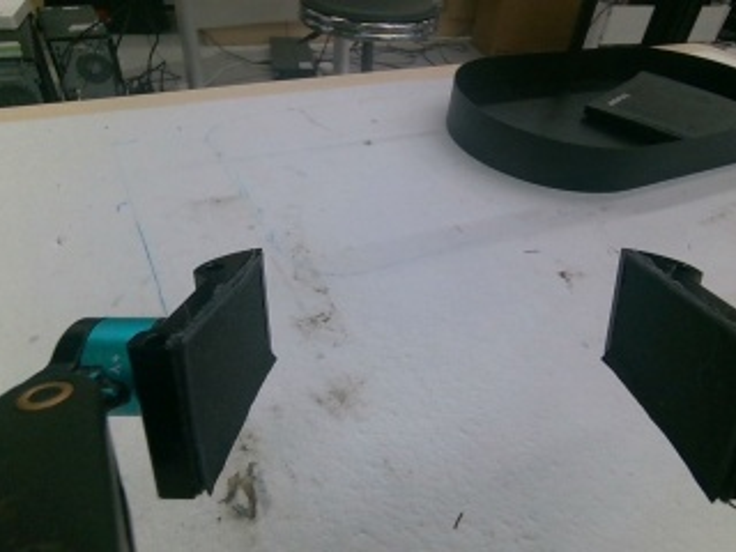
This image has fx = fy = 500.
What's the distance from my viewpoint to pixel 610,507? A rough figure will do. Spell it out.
Fifteen centimetres

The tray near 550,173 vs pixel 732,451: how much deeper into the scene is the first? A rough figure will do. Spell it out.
Twenty-three centimetres

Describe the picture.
Two black gripper fingers reach over a stained white tabletop with a dark tray holding a flat black object, and a stool, cables and computer equipment are in the background.

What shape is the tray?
The tray is a long oval with rounded ends and a raised rim.

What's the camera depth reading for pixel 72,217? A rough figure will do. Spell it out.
Twenty-four centimetres

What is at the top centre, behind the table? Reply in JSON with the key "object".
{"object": "stool"}

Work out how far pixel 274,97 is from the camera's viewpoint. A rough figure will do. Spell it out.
Thirty-eight centimetres

